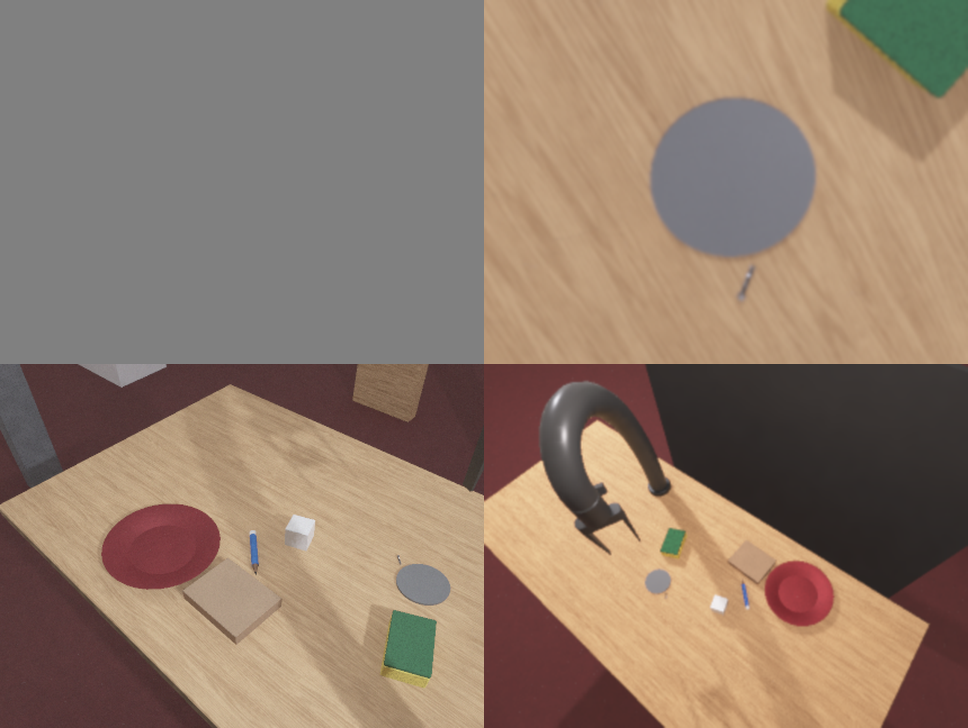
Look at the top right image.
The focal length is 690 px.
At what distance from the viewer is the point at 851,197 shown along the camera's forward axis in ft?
1.205

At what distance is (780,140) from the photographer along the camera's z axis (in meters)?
0.349

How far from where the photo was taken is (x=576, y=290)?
0.372m

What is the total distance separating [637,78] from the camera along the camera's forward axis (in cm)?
33.8

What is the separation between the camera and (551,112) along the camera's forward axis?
33.9 centimetres

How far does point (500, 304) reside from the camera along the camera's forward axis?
37.1 centimetres
